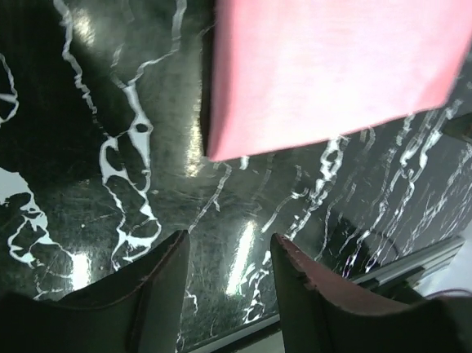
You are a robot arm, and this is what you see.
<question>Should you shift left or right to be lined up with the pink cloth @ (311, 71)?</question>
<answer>To center on the pink cloth @ (311, 71), the arm must translate right.</answer>
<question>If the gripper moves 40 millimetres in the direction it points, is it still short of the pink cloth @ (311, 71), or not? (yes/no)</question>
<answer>yes</answer>
